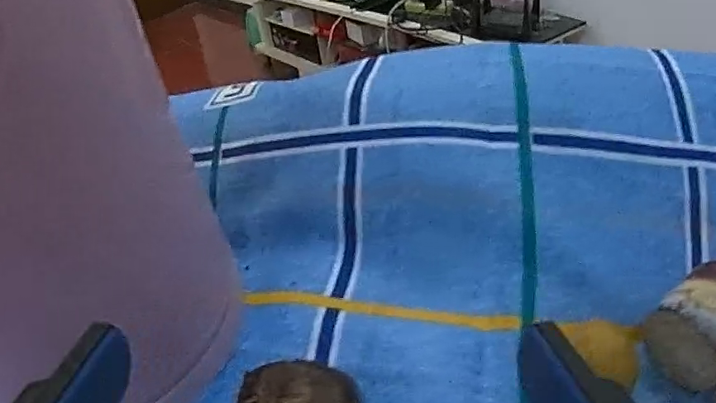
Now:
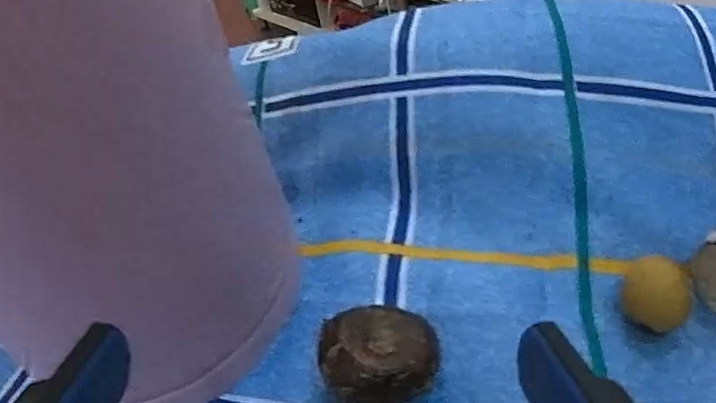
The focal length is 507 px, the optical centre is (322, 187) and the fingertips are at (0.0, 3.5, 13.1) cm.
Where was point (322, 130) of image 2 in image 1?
[274, 178]
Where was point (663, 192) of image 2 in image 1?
[622, 250]
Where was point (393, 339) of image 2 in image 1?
[308, 396]
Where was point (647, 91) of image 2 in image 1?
[611, 143]
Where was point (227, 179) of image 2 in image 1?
[157, 229]
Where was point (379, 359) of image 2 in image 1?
out of view
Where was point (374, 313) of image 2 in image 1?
[296, 368]
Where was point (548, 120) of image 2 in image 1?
[501, 174]
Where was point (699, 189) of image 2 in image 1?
[662, 247]
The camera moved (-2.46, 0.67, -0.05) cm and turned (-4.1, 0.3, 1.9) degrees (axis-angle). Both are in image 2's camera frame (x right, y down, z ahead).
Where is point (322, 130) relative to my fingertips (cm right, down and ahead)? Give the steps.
Match in image 1: (274, 178)
Lens distortion: small
Corrected for the turn = (274, 178) rotated by (4.1, -0.3, -1.9) degrees = (270, 143)
Disparity in x = 270 - 322 = -52 px
Pixels from centre = 270 - 322 = -52 px
Depth = (focal length × move right - pixels from centre × move ahead) / disparity = (507 × (-2.46) - (-52) × (-0.05)) / (-52) = (-1247.22 - 2.6) / (-52) = -1249.82 / (-52) = 24.0 cm
Right of the camera = (x - centre x) × depth / focal length = (322 - 322) × 24.0 / 507 = 0.0 cm
Down from the camera = (y - centre y) × depth / focal length = (130 - 187) × 24.0 / 507 = -2.7 cm
Offset = (right, down, depth) - fingertips = (0.0, -2.7, 24.0) - (0.0, 3.5, 13.1) = (0.0, -6.2, 10.9) cm
Would the fingertips close on that exact spot? no
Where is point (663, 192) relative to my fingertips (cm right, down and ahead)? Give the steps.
Match in image 1: (622, 250)
Lens distortion: too large to triangulate
Depth by eye ≈ 17.9 cm
Right of the camera ≈ 14.4 cm
Down from the camera ≈ 0.2 cm
Offset = (right, down, depth) - fingertips = (14.4, 0.2, 17.9) - (0.0, 3.5, 13.1) = (14.4, -3.3, 4.8) cm
Would the fingertips close on that exact spot? no
